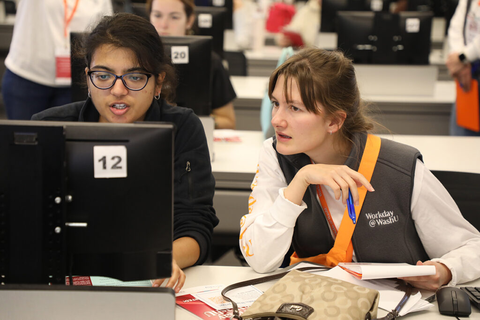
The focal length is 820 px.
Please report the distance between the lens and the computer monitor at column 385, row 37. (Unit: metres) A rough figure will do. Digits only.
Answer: 4.0
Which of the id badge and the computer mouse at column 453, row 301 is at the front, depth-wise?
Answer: computer mouse
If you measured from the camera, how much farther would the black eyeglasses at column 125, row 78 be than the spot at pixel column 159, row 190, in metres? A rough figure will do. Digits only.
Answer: 0.4
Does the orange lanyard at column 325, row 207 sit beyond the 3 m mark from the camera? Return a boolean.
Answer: False
